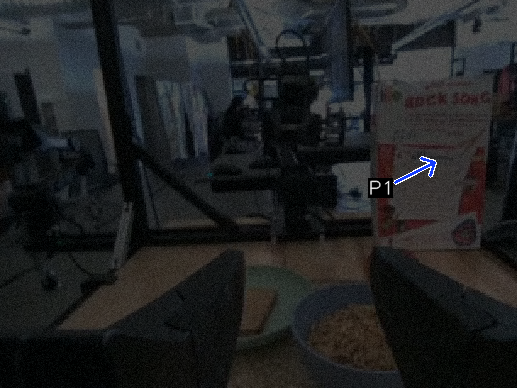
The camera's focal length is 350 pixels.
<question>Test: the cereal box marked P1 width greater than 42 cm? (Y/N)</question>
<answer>N</answer>
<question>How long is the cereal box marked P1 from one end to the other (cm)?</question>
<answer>approximately 31.3 cm</answer>
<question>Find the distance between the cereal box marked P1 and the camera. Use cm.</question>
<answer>approximately 63.6 cm</answer>
